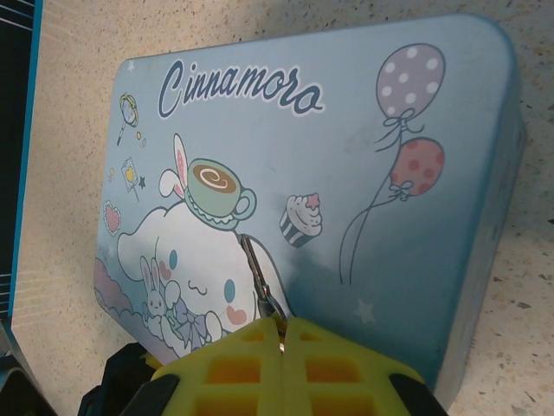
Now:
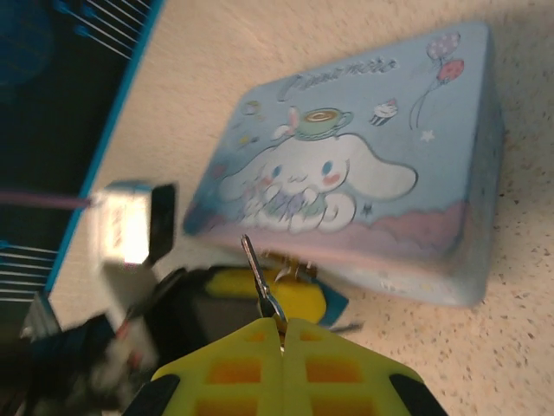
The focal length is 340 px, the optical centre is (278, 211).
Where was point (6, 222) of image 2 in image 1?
out of view
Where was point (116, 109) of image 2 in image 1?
[30, 99]
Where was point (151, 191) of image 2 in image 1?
moved
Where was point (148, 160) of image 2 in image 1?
[71, 166]
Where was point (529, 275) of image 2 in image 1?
out of view
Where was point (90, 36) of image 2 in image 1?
out of view
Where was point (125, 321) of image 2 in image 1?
out of view
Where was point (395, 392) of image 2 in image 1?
on the gripper
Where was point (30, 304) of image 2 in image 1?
out of view
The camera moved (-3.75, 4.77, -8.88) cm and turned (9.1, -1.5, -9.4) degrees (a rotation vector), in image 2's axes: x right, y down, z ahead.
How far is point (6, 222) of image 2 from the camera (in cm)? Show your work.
In image 1: out of view, so can't triangulate
Depth ~ 62.9 cm
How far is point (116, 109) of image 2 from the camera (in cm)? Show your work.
In image 1: (30, 99)
Lens distortion: small
Without the rotation = (30, 99) rotated by (-9.1, 1.5, 9.4) degrees = (70, 122)
Disparity in x = 70 - 116 = -46 px
Pixels from centre = 70 - 278 = -208 px
Depth = (focal length * move right - pixels from centre * move ahead) / disparity = (340 * (-3.75) - (-208) * (-8.88)) / (-46) = (-1275 - 1847.04) / (-46) = -3122.04 / (-46) = 67.9 cm
